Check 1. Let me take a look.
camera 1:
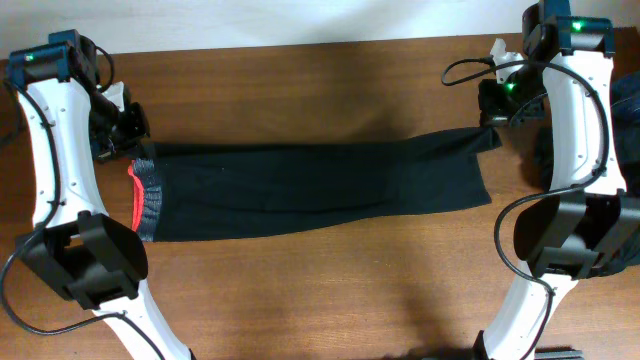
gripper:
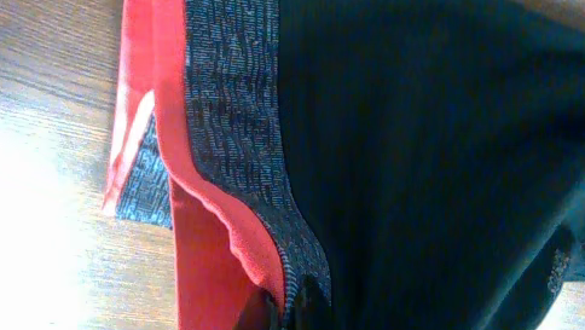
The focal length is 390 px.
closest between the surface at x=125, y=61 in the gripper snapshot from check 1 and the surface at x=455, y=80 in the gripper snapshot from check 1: the surface at x=125, y=61 in the gripper snapshot from check 1
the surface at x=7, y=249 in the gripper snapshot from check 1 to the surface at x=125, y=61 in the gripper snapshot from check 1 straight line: 0.172 metres
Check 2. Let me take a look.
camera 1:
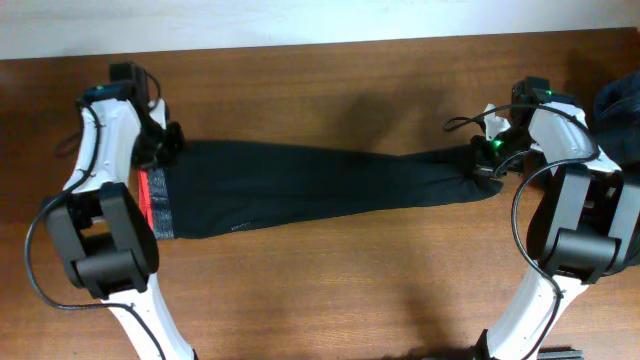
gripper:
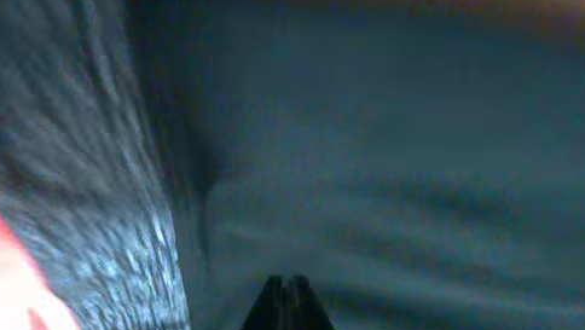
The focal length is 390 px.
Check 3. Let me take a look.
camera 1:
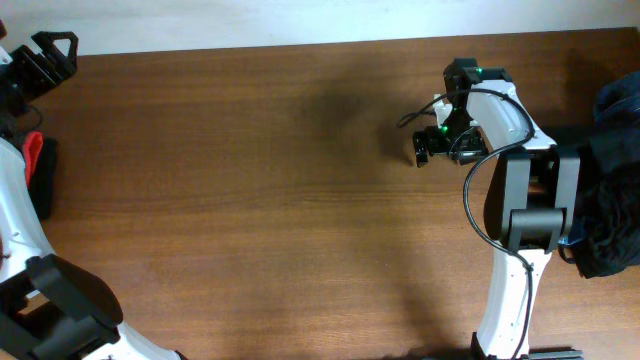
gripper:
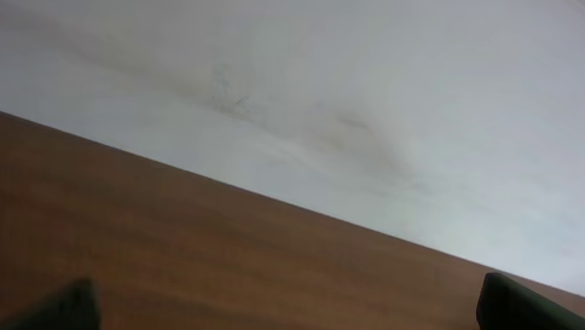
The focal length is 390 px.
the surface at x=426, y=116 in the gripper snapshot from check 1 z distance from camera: 0.272 metres
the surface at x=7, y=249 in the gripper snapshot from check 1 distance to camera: 0.282 metres
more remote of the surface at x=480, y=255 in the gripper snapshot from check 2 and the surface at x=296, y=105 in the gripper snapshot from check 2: the surface at x=480, y=255 in the gripper snapshot from check 2
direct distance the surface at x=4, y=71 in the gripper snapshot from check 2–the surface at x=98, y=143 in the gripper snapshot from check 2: 0.034 metres
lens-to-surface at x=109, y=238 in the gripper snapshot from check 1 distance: 0.289 metres
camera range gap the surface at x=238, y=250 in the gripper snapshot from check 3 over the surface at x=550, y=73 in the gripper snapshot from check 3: 0.103 metres
